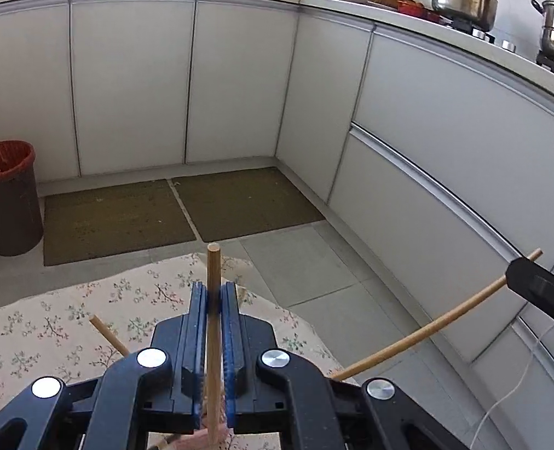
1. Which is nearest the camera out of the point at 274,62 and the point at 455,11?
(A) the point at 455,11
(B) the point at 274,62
A
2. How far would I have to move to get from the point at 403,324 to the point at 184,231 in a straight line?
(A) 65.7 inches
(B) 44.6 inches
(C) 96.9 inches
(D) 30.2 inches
D
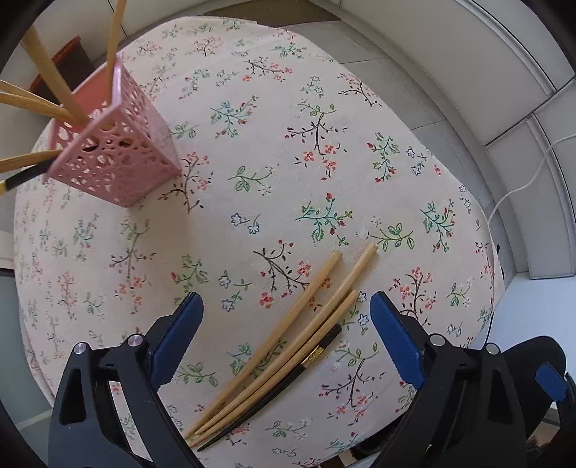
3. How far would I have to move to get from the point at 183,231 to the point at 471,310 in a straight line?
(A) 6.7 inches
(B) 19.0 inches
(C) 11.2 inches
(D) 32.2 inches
C
